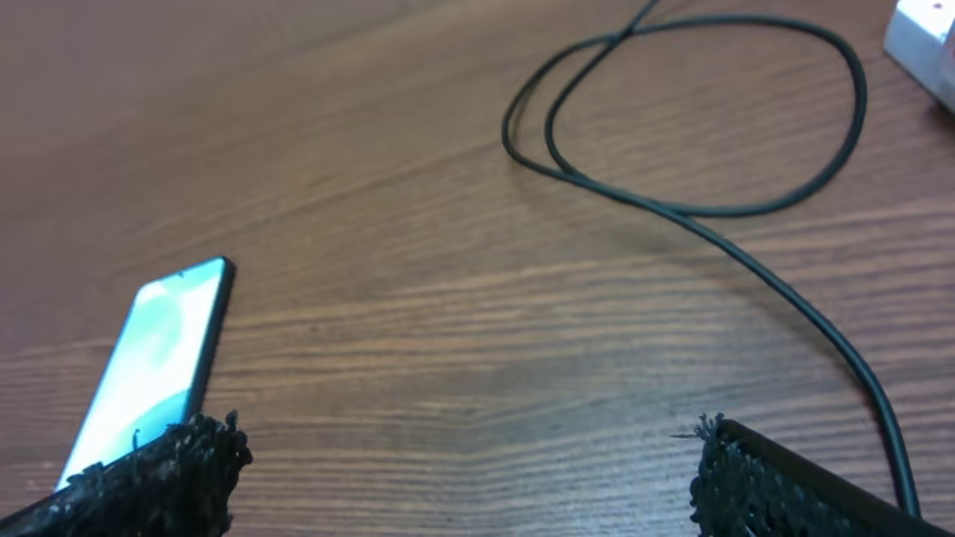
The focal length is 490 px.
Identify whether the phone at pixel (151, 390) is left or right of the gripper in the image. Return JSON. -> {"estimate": "left"}
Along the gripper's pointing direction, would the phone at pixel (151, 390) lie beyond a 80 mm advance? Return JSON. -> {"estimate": true}
